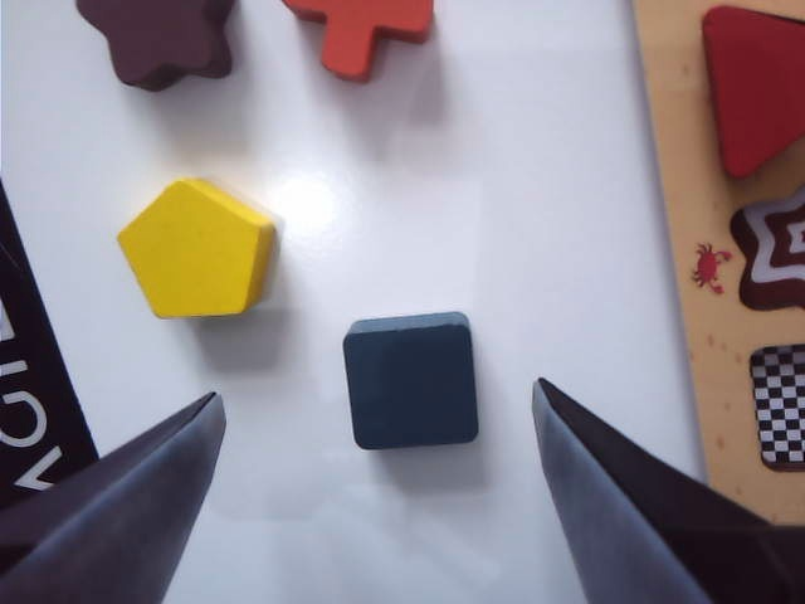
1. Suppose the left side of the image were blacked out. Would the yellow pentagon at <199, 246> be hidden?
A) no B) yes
B
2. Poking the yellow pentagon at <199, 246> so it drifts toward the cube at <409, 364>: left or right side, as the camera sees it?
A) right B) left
B
